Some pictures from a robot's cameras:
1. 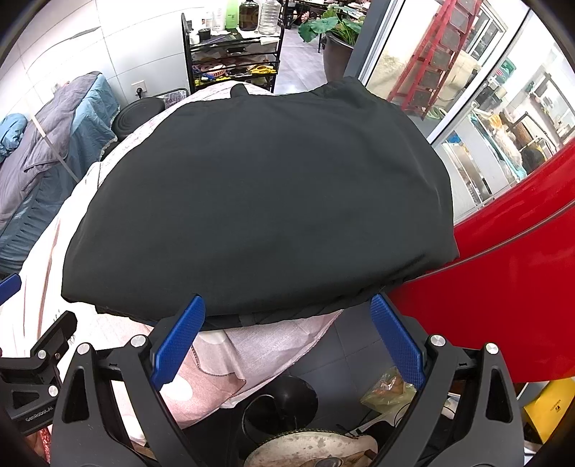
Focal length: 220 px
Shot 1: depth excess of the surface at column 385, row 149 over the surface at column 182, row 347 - 104 mm.
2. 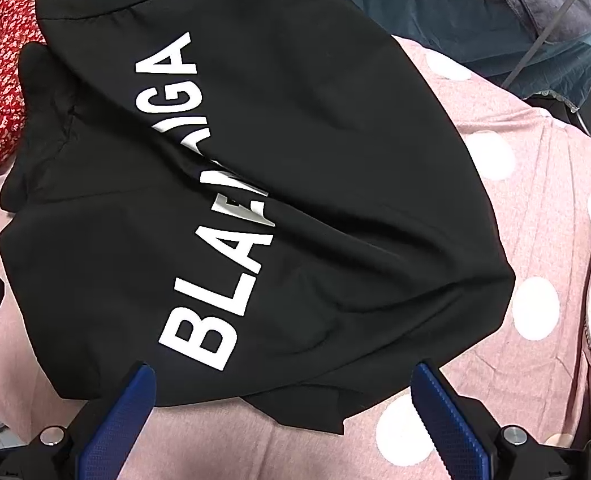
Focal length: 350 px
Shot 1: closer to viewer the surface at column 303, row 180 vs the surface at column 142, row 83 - The surface at column 303, row 180.
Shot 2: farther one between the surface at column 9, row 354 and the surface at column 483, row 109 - The surface at column 483, row 109.
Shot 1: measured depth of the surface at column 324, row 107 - 211 mm.
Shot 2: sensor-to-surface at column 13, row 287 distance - 262 mm.
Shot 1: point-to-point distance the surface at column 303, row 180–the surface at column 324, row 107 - 109 mm.
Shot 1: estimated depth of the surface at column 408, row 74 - 1069 mm.
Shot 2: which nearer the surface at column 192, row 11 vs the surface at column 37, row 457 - The surface at column 37, row 457.
